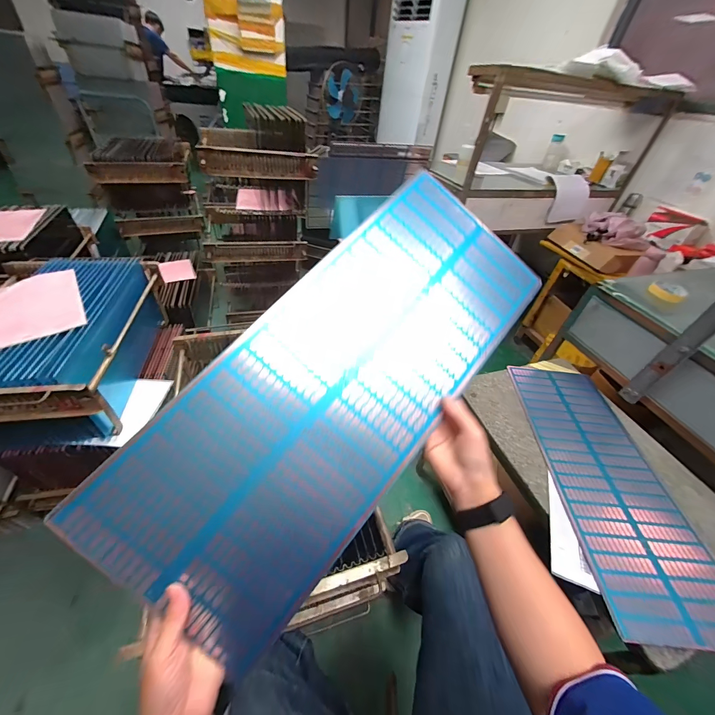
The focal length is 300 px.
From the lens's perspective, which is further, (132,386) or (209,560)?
(132,386)

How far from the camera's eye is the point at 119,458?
0.312 metres

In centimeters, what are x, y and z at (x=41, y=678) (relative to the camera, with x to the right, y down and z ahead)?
(-76.4, 77.7, 73.7)

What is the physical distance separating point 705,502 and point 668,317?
1.936ft

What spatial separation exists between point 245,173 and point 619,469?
1481 mm

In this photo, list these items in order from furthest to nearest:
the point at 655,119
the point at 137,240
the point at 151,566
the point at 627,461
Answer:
the point at 137,240 → the point at 655,119 → the point at 627,461 → the point at 151,566

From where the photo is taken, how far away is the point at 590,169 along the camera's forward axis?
5.450 ft

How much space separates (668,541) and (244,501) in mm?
889

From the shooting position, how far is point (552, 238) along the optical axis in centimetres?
156.7

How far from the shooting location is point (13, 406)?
0.626 metres

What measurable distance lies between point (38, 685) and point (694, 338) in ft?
5.543

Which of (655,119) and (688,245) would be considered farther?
(655,119)

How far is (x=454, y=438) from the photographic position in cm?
38.2

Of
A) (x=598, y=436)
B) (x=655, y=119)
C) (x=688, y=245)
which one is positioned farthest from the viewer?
(x=655, y=119)

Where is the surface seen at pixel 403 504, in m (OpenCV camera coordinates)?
(0.169, 0.540, 1.116)

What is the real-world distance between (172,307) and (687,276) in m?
1.893

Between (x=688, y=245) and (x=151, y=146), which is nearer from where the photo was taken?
(x=688, y=245)

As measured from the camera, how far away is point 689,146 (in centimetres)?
128.2

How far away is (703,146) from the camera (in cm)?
123.9

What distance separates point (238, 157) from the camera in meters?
1.086

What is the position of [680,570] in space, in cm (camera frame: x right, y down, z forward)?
(67.5, 44.6, 63.7)

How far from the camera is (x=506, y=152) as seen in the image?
86.31 inches

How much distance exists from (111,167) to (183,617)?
6.174 ft
